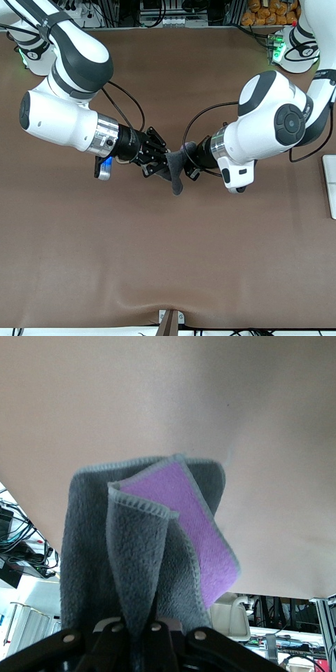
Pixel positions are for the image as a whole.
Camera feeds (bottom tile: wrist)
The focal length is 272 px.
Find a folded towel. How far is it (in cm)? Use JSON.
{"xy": [138, 545], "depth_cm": 12.8}
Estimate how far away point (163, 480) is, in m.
0.160
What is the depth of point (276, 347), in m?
0.340
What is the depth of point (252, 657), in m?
0.096
